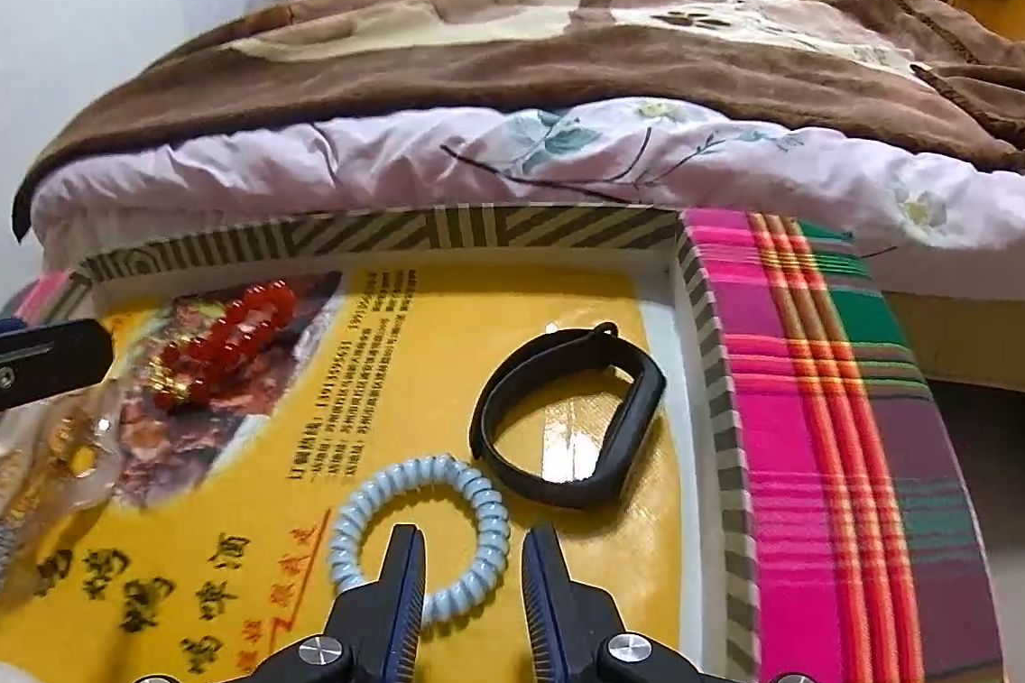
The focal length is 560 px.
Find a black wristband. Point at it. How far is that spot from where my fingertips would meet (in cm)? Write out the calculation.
Where the fingertips would meet: pixel (473, 558), depth ~ 12.9 cm
Black wristband: pixel (555, 355), depth ~ 18.4 cm
Forward = object depth - fingertip depth = 18.4 - 12.9 = 5.5 cm
Right of the fingertips ~ 2.8 cm
Down from the fingertips ~ -5.3 cm
Straight-line distance = sqrt(forward**2 + right**2 + down**2) = sqrt(5.5**2 + 2.8**2 + (-5.3)**2) = 8.1 cm
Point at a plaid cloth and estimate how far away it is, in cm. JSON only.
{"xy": [871, 598], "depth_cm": 13.0}
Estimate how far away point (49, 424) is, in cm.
17.3
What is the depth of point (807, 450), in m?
0.167
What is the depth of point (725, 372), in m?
0.148
